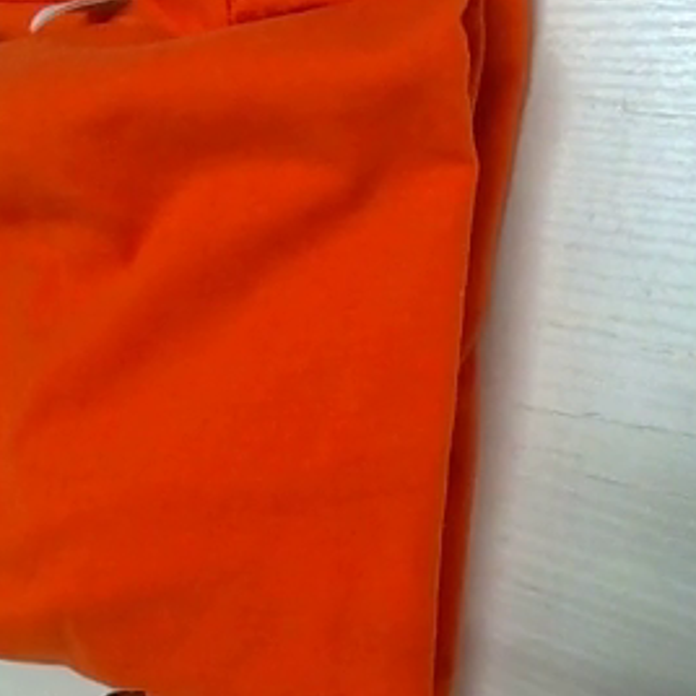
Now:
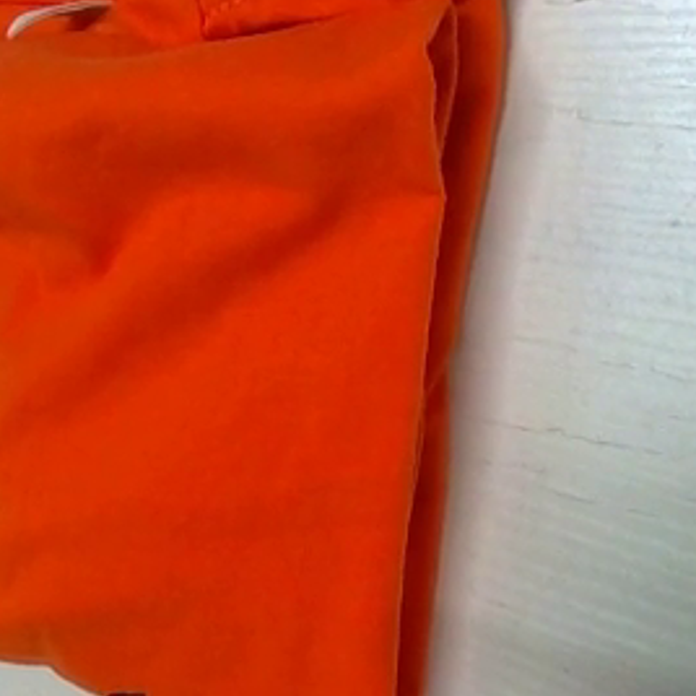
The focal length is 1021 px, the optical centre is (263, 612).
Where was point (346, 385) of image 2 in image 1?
[387, 369]
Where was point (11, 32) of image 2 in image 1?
[34, 26]
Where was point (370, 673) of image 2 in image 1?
[405, 657]
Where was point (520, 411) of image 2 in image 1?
[556, 397]
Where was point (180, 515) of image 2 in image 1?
[213, 500]
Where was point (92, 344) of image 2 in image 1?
[123, 328]
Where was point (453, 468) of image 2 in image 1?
[486, 454]
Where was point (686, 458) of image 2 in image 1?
out of view
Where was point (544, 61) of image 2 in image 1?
[587, 53]
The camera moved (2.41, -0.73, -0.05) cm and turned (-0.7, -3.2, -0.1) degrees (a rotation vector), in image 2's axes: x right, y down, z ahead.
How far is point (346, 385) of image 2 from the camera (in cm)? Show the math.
In image 1: (387, 369)
Lens distortion: small
With the camera's turn undone = (387, 369) rotated by (0.7, 3.2, 0.1) degrees = (446, 354)
Parallax in x = 446 - 346 = 100 px
Pixels from centre = 446 - 263 = 183 px
Depth = (focal length * move right - pixels from centre * move ahead) / parallax = (1021 * 2.41 - 183 * (-0.05)) / 100 = (2460.61 - (-9.15)) / 100 = 2469.76 / 100 = 24.7 cm
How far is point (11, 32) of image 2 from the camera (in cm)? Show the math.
In image 1: (34, 26)
Lens distortion: too large to triangulate
Estimated depth ~ 28.9 cm
